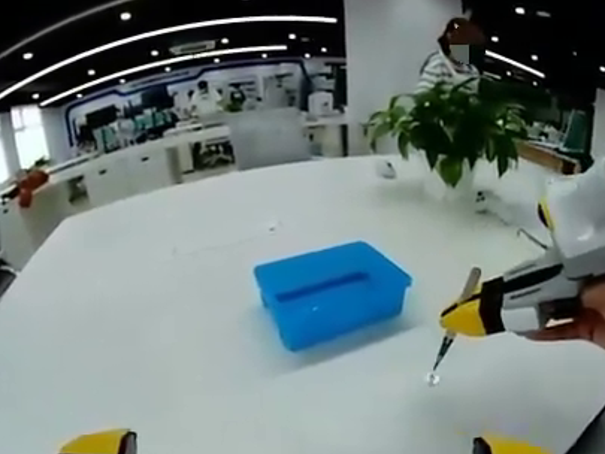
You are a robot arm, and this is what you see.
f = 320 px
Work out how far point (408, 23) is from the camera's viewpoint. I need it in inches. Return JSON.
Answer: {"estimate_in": 99.7}
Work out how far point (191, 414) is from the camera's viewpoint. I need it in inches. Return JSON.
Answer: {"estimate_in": 10.1}
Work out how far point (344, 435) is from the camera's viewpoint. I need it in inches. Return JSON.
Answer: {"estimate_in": 9.1}
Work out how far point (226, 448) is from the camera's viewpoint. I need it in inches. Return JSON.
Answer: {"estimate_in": 8.7}
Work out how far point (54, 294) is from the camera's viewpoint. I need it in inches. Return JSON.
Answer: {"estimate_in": 18.7}
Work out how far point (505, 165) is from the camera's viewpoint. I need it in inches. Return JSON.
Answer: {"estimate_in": 24.8}
